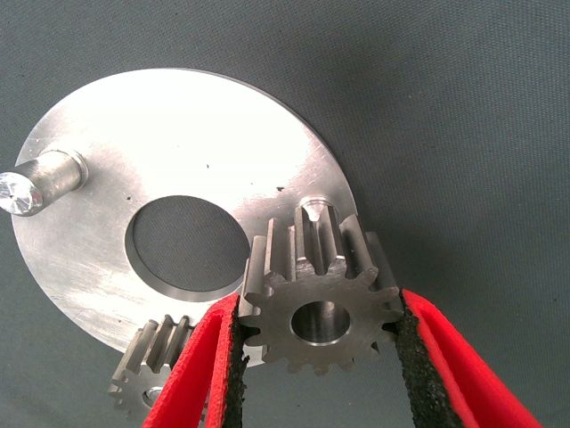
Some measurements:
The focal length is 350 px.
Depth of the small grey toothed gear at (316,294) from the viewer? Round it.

Approximately 8cm

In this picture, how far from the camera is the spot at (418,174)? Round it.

Approximately 13cm

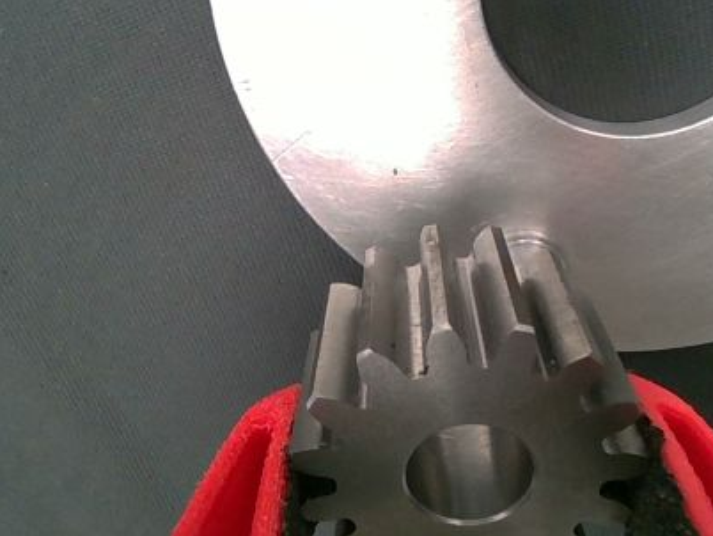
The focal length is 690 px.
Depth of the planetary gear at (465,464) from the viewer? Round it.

Approximately 9cm

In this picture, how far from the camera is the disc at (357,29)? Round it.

Approximately 11cm

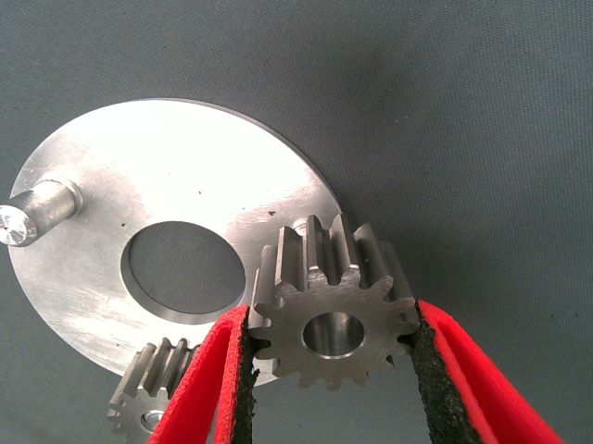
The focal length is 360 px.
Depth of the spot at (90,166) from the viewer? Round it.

Approximately 12cm

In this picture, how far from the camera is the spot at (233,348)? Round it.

Approximately 8cm

